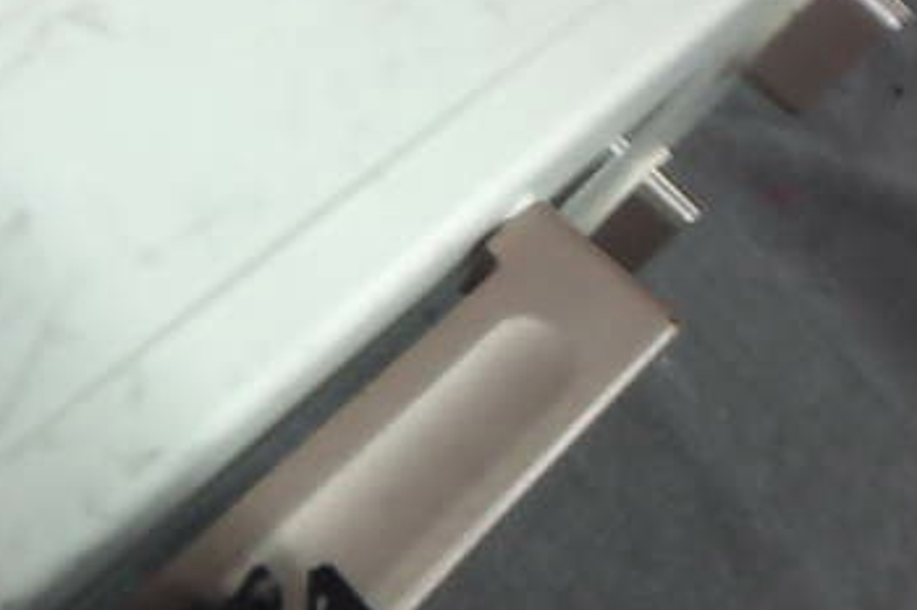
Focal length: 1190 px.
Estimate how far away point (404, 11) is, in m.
0.154
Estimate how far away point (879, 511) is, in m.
0.389
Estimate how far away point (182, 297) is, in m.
0.129
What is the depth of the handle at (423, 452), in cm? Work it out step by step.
Actual size ~ 2.2 cm
Edges: (361, 390), (495, 523)
Apparent size = sqrt((495 - 361)**2 + (523 - 390)**2) = 189 px
Depth = focal length * actual size / apparent size = 1190 * 2.2 / 189 = 13.9 cm
